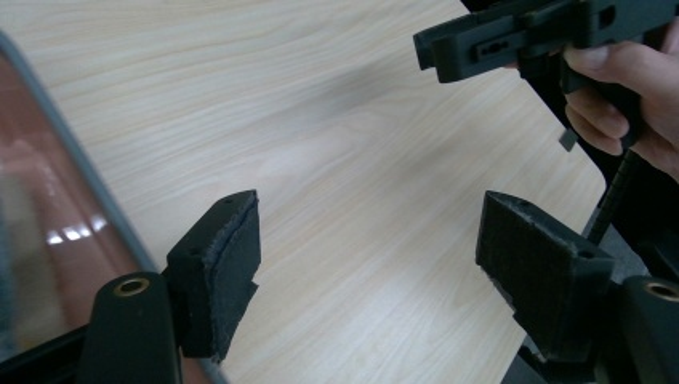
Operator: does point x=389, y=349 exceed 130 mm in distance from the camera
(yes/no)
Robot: Yes.
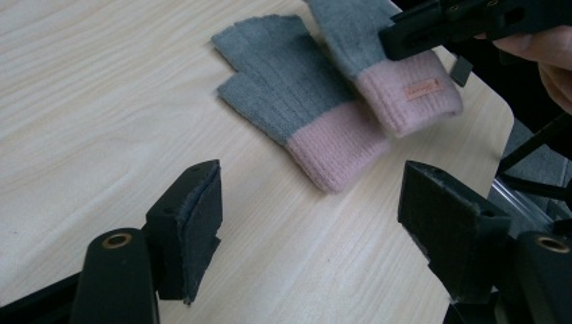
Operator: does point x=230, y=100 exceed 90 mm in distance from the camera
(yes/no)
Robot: Yes.
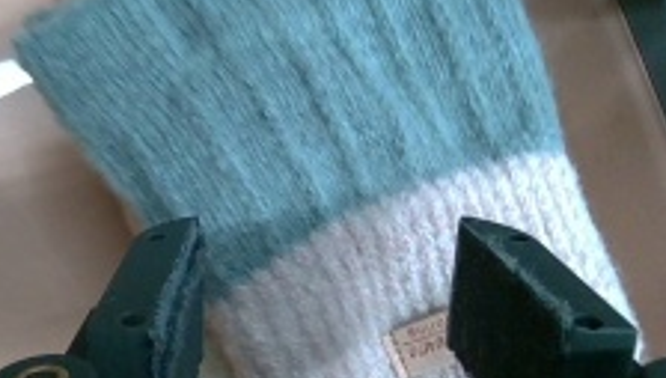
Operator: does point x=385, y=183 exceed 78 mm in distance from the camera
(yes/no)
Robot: Yes.
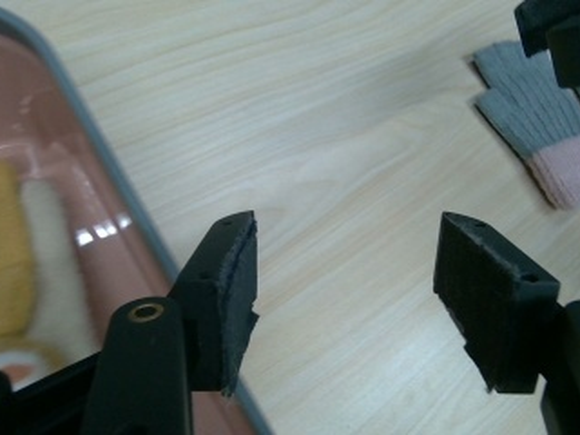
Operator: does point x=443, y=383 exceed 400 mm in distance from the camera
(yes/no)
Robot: No.
